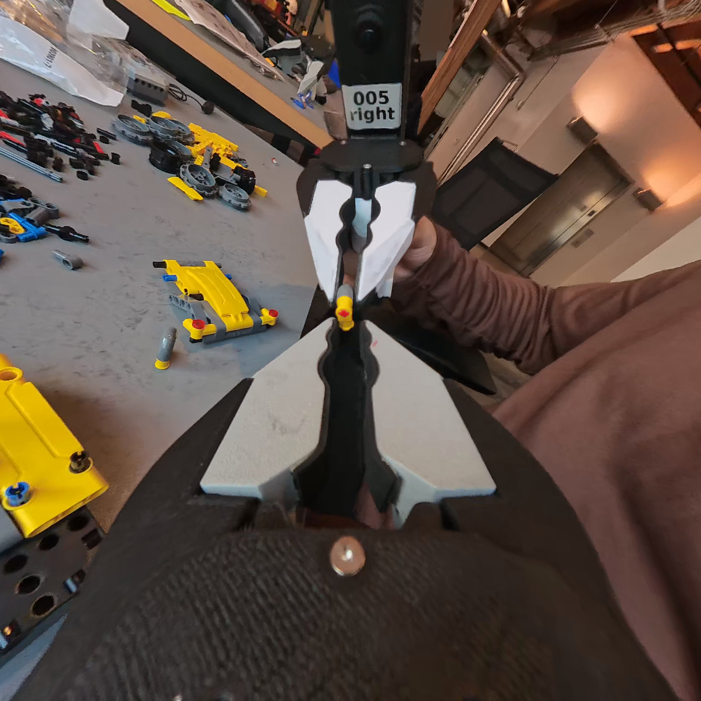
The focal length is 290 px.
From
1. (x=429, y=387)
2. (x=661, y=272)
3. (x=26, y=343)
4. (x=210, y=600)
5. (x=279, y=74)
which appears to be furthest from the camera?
(x=279, y=74)

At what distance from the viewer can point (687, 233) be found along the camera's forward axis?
278.0 cm

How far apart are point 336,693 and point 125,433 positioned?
165mm

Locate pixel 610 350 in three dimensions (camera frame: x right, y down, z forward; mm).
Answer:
(218, 0, 246)

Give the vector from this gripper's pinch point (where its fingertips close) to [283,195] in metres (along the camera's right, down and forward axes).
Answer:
(-0.109, -0.238, 0.326)

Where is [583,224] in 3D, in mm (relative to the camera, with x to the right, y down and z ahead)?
(3637, -1965, 4581)

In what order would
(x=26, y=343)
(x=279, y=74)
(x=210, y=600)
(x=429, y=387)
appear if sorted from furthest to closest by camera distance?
1. (x=279, y=74)
2. (x=26, y=343)
3. (x=429, y=387)
4. (x=210, y=600)

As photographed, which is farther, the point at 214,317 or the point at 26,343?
the point at 214,317

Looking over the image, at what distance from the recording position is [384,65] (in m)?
0.179

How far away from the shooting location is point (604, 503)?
0.584 ft

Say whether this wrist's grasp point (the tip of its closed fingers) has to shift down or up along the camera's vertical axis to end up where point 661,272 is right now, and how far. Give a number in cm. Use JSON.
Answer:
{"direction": "up", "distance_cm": 6.5}

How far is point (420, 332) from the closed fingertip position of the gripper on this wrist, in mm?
277

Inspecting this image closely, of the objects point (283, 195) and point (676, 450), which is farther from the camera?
point (283, 195)

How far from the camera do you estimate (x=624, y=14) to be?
3.449 meters

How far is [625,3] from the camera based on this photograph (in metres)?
3.464

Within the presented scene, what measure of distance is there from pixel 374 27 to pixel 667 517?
0.308m

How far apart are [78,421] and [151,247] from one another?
16.3 cm

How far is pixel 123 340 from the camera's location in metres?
0.186

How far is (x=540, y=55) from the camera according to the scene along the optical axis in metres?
4.697

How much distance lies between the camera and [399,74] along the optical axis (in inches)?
7.22

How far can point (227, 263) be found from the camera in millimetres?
289

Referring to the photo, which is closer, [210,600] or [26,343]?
[210,600]

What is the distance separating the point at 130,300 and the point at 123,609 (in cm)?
21.4

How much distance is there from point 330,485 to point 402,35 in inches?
12.05

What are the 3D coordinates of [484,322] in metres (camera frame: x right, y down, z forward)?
(0.171, -0.035, 0.374)

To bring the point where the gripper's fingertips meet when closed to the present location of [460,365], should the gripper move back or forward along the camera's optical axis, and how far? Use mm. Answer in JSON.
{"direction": "forward", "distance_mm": 262}

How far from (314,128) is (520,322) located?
21.31 inches
